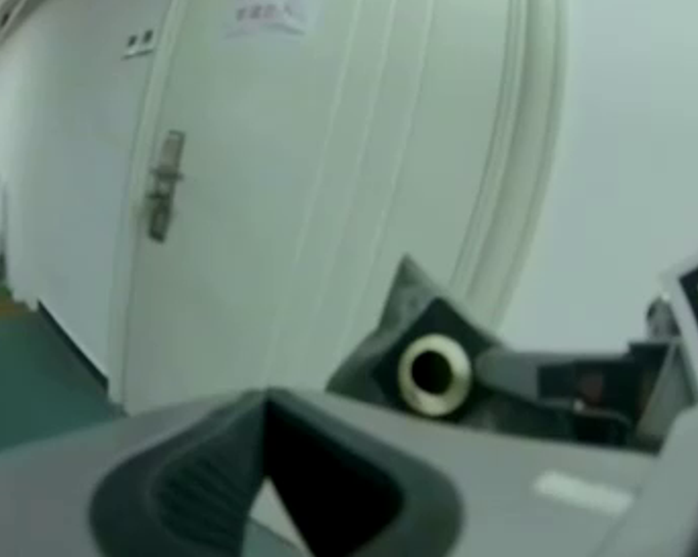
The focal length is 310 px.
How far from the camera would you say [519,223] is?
54.0 cm

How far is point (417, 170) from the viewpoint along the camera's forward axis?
580 millimetres

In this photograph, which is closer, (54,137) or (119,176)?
(119,176)

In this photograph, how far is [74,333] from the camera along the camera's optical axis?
3.661 feet

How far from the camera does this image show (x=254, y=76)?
63.1 cm

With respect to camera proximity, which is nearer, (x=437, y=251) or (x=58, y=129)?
(x=437, y=251)

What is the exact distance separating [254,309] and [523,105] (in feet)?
2.347

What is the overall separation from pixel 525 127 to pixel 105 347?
1538mm

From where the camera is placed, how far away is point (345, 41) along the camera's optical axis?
561 millimetres

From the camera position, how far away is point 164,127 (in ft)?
2.403

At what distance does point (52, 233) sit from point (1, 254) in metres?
1.326

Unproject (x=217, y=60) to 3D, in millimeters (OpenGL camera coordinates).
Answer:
(-326, 591, -647)

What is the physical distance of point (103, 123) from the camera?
86.3 centimetres

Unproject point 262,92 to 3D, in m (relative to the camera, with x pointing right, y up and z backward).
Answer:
(-0.189, 0.446, -0.633)

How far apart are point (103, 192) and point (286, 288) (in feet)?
2.913

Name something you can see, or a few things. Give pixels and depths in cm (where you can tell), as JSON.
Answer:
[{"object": "white door", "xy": [321, 166], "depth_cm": 62.7}, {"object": "pale round ring", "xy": [435, 376]}, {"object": "notice", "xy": [270, 5], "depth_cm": 58.2}]

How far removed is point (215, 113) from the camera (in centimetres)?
67.6

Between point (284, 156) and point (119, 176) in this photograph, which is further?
point (119, 176)
